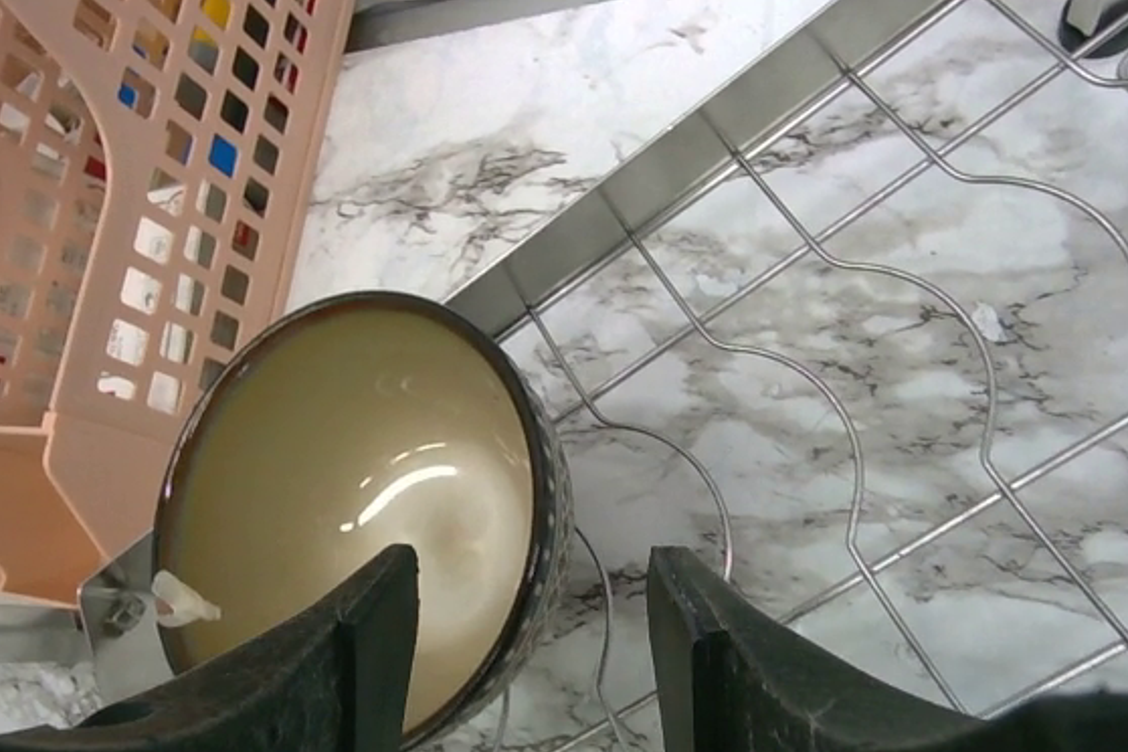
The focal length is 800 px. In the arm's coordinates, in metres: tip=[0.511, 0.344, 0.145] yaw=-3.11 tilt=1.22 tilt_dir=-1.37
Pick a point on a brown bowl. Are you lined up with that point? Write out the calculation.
Brown bowl: at (370, 427)
Spot straight below the gripper: (703, 622)
Error right in the picture ≈ -0.067 m
Error up in the picture ≈ 0.048 m
Picture right, in the arm's axes = (cos(yaw), sin(yaw)) = (cos(-3.11), sin(-3.11)) = (-1.000, -0.032)
Picture up, in the arm's axes = (-sin(yaw), cos(yaw)) = (0.032, -1.000)
Move = error right × picture right + error up × picture up = -0.067 × (-1.000, -0.032) + 0.048 × (0.032, -1.000) = (0.069, -0.046) m
Target = tip + move = (0.511, 0.344) + (0.069, -0.046) = (0.580, 0.298) m
Distance to move = √(0.069² + (-0.046)²) = 0.083 m
Lined up (within 0.02 m)? 0.083 ≥ 0.02, so no
